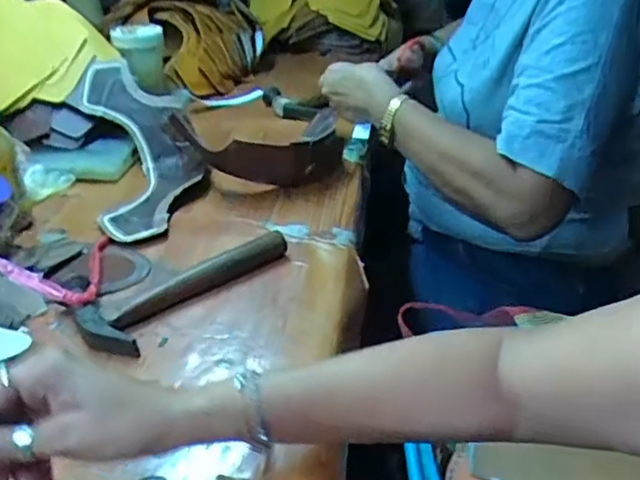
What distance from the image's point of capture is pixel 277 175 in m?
0.746

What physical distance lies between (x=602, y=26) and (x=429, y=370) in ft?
1.454

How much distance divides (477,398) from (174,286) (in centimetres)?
30.2

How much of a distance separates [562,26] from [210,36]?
696 mm

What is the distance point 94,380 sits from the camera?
0.361 m

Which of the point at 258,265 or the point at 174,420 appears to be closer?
the point at 174,420

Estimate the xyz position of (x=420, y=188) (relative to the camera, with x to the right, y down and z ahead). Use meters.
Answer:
(0.140, -0.072, 0.854)

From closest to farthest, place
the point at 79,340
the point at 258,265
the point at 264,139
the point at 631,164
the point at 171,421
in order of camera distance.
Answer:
the point at 171,421 < the point at 79,340 < the point at 258,265 < the point at 631,164 < the point at 264,139

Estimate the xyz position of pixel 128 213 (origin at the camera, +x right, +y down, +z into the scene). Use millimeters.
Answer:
(-225, -32, 722)

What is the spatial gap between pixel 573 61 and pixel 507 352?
14.19 inches

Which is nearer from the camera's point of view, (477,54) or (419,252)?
(477,54)

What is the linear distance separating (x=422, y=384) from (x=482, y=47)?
52.9 centimetres

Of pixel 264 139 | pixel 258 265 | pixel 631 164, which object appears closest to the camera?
pixel 258 265

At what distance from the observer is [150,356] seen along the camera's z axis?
524 mm

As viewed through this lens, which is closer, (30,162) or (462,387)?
(462,387)

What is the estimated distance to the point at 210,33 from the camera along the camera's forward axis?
1.141 metres

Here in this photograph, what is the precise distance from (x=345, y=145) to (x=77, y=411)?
58.0 centimetres

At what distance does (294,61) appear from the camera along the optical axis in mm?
1234

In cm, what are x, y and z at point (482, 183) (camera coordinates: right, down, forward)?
(17.0, -5.9, 64.0)

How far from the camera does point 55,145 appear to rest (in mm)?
854

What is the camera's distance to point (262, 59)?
4.148ft

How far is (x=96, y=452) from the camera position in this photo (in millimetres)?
351

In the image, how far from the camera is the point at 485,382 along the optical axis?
38.8 cm
